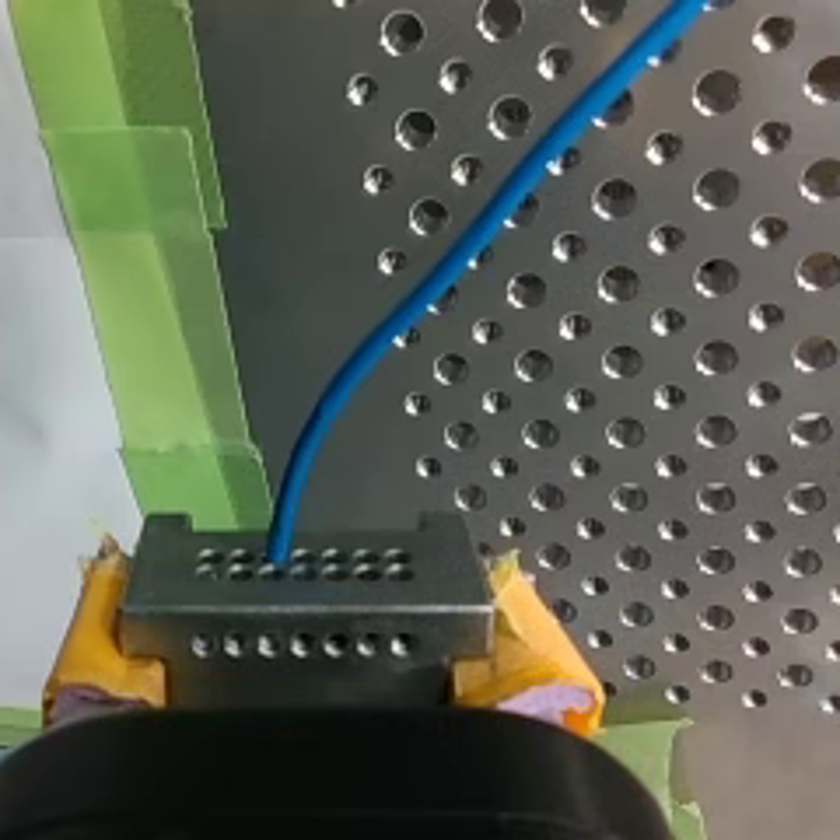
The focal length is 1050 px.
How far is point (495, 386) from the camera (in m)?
0.264
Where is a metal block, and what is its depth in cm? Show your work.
Position in the image: (344, 628)
Edge pixels: (124, 610), (491, 610)
Apparent size = 491 − 124 = 367 px
Real size ≈ 4.2 cm
Depth = focal length × real size ÷ apparent size = 1050 × 4.2 ÷ 367 = 12.0 cm
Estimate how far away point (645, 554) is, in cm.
28.3
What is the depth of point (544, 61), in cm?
21.6
